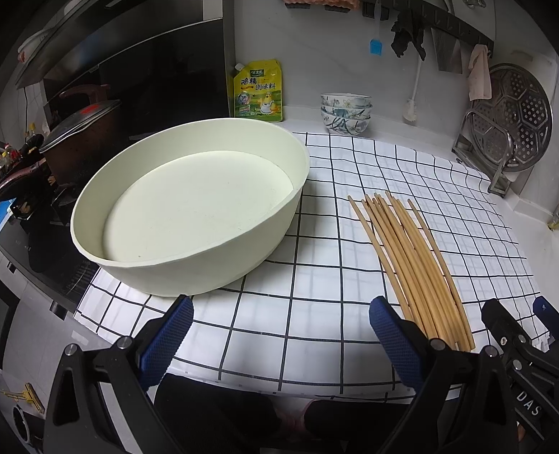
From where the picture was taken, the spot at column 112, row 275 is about 5.5 inches away.
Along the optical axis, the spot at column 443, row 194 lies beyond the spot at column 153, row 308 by 5.9 inches.
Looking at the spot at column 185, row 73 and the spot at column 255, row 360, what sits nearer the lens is the spot at column 255, row 360.
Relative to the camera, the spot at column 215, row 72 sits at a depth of 16.2 inches.
